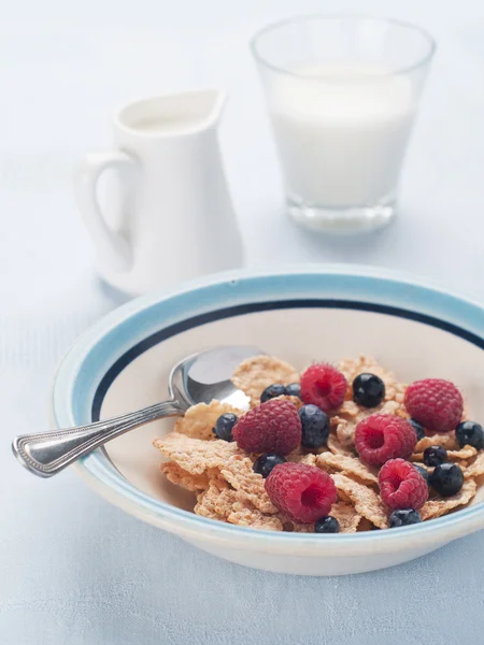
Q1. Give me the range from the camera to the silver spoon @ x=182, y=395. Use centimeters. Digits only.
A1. 53.3

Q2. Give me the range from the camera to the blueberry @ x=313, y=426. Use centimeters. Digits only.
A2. 51.2

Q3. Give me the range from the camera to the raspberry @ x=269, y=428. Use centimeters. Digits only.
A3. 49.9

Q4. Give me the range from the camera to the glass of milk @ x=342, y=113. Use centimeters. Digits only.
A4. 67.1

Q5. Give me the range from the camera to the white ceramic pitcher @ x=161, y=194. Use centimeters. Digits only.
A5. 62.5

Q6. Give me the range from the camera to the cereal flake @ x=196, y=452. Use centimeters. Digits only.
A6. 49.9

